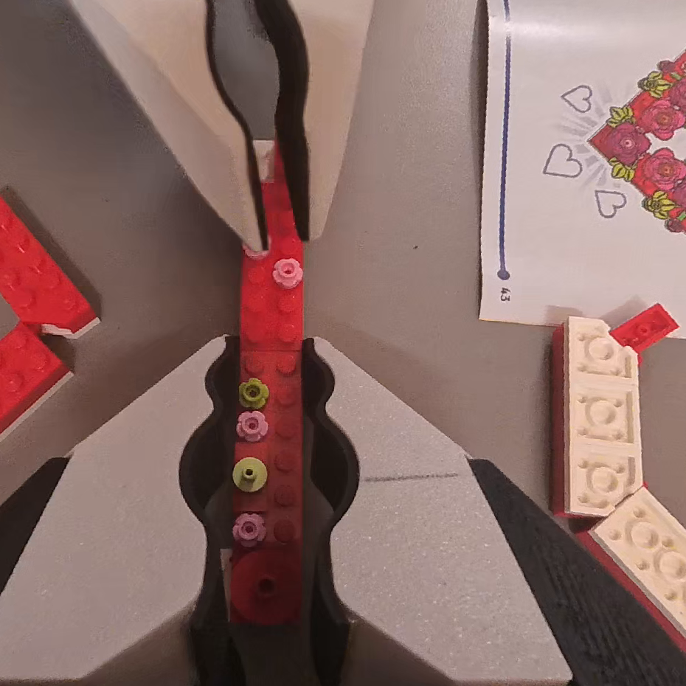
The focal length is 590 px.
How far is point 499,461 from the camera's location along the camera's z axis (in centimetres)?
15.2

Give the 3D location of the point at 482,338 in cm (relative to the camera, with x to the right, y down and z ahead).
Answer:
(3.5, 0.0, 16.4)

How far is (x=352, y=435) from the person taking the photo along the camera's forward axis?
100 mm

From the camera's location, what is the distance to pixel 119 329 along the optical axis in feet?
0.51

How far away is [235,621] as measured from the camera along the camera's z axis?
0.13 m

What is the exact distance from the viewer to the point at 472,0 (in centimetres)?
21.1

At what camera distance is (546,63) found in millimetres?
197

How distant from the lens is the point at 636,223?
18.1 centimetres

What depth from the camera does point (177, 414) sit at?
10.2 centimetres

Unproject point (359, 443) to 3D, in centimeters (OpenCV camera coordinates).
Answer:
(0.2, 1.7, 9.8)

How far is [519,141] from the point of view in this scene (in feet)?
0.62
